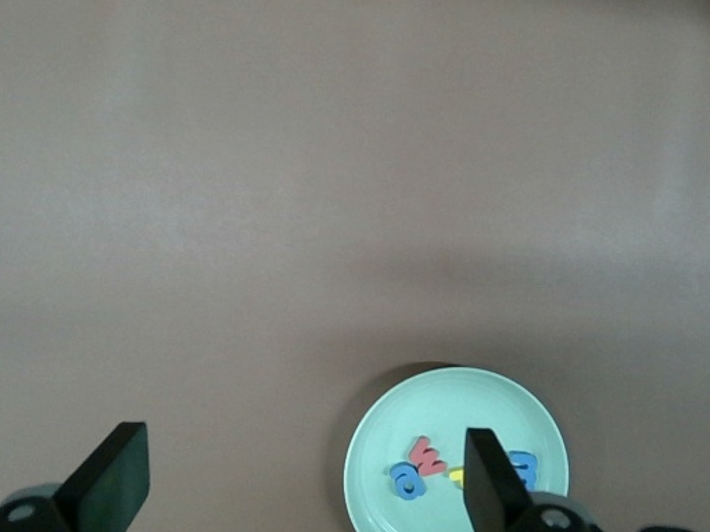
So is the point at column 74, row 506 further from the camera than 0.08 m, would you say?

Yes.

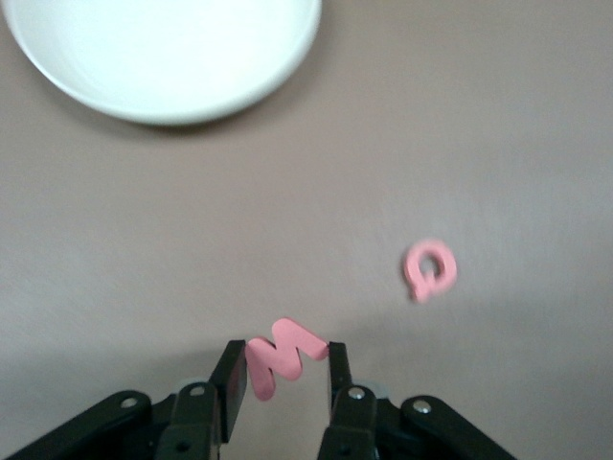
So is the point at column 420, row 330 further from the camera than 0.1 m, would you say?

Yes.

